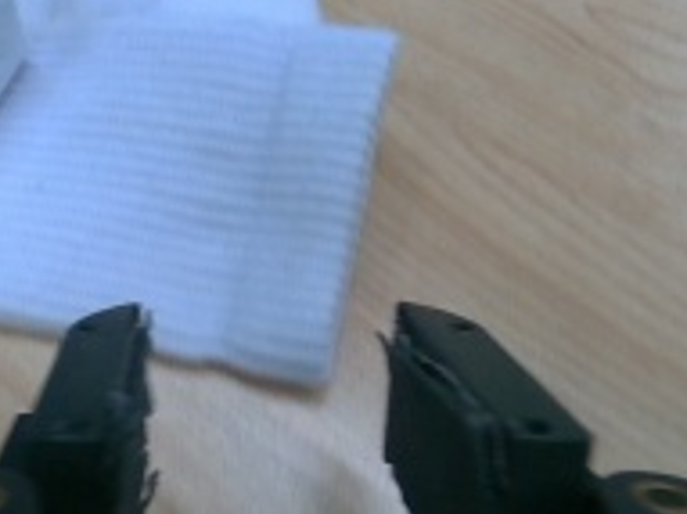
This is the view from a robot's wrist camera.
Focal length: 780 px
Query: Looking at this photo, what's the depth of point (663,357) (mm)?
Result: Looks like 158 millimeters.
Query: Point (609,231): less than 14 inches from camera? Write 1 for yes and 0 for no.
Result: 1
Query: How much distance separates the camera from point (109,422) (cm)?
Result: Maybe 7.2 centimeters.
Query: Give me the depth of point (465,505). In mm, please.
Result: Roughly 81 millimeters.
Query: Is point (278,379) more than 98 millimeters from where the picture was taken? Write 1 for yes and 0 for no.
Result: 1
